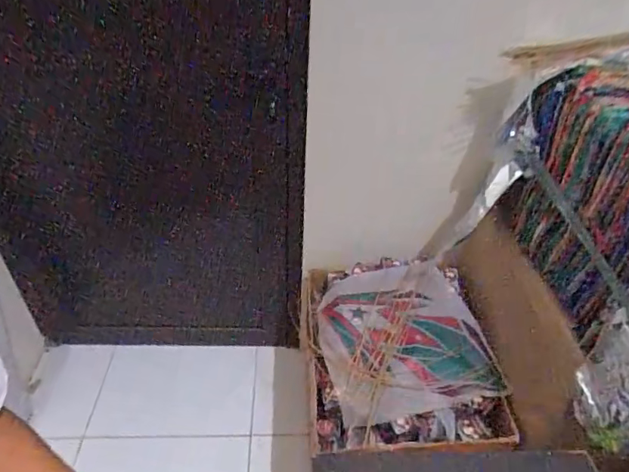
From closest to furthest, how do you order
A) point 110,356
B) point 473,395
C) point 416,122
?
point 473,395, point 416,122, point 110,356

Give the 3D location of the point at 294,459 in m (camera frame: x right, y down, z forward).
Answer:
(-0.060, 0.668, 1.416)

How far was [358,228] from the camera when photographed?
61.16 inches

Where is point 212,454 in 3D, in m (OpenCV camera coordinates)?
(-0.316, 0.675, 1.460)

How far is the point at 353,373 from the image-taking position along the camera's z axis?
109.6cm

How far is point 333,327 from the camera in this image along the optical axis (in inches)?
46.61

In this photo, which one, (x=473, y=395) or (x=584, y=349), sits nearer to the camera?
(x=584, y=349)

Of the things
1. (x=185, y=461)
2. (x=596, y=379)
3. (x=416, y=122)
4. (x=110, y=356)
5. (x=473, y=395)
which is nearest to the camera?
(x=596, y=379)

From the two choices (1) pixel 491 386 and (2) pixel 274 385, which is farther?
(2) pixel 274 385

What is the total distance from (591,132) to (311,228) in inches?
37.23

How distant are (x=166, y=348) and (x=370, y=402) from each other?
0.944 m

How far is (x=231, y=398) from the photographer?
5.162 feet

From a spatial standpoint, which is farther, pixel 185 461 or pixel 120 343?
pixel 120 343

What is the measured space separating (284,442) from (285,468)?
0.070 m

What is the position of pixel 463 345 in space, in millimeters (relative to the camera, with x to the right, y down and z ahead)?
(358, 262, 1136)

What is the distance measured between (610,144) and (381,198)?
720 mm

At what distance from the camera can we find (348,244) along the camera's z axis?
1605 millimetres

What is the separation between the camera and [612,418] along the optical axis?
2.509ft

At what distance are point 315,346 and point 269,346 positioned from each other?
56.9 centimetres

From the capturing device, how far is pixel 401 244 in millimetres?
1503

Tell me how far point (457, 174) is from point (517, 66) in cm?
29.4

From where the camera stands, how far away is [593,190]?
32.62 inches

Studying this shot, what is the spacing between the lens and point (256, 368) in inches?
64.06
